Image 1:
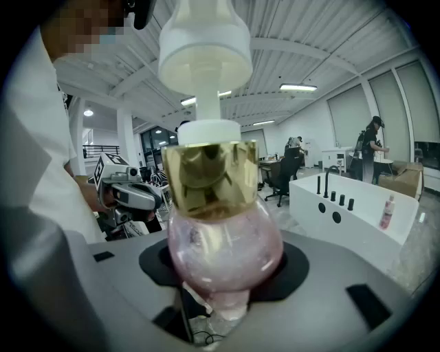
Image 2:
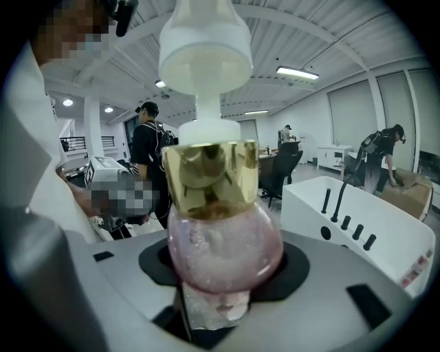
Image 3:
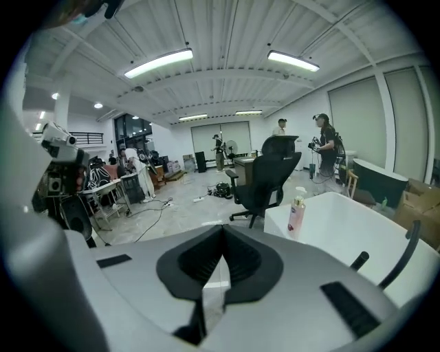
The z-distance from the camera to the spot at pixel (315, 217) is 0.47 m.
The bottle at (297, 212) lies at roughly 0.36 m from the camera.
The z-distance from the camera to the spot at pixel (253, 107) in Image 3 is 4.00 m.
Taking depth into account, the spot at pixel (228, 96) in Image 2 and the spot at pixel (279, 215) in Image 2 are 3.91 m apart.
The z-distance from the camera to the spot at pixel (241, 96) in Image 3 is 3.19 m.
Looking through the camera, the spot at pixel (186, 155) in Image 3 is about 5.47 m away.
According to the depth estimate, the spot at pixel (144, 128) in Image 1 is 6.52 m from the camera.
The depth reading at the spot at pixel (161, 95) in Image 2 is 1.74 m.
